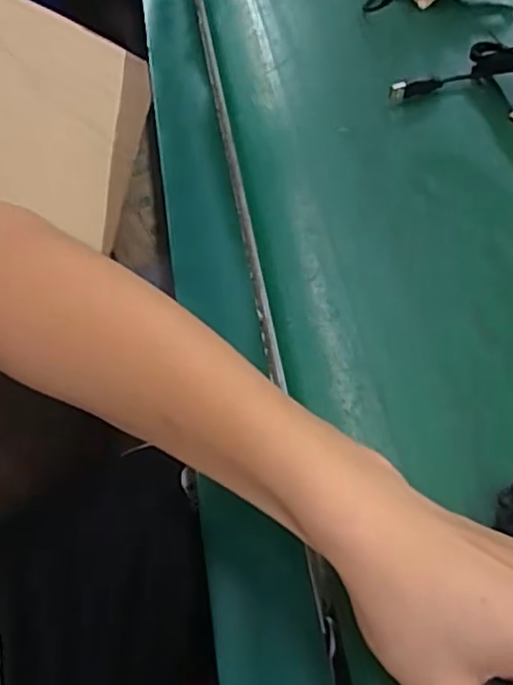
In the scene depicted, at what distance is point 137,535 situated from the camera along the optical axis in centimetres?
60.9

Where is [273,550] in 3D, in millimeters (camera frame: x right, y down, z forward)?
(11, 108, 331)

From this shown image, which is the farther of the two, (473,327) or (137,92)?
(137,92)

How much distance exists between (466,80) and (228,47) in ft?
0.739

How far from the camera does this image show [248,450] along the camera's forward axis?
0.872 feet

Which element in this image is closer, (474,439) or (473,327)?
(474,439)

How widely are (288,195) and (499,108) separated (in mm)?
193

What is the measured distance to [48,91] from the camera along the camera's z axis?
0.583 meters

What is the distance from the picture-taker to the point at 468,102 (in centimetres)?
51.8

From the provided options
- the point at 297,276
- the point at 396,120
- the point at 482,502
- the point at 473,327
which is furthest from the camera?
the point at 396,120

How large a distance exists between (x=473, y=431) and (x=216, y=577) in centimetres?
15.9

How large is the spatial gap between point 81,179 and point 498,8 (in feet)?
1.390

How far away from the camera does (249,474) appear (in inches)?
10.55

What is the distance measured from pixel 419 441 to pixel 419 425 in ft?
0.034

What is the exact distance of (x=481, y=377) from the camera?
0.367 m

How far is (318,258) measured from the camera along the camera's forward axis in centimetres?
43.7

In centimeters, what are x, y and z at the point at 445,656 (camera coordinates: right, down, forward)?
(7.2, 11.8, 23.2)

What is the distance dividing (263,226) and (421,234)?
0.376ft

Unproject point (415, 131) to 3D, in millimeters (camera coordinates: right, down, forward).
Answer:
(131, -170, 506)

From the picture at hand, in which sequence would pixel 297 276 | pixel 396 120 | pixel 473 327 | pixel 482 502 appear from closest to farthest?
pixel 482 502 < pixel 473 327 < pixel 297 276 < pixel 396 120

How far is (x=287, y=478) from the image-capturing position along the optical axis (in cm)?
25.8

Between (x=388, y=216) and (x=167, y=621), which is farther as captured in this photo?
(x=167, y=621)

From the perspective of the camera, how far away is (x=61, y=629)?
575mm
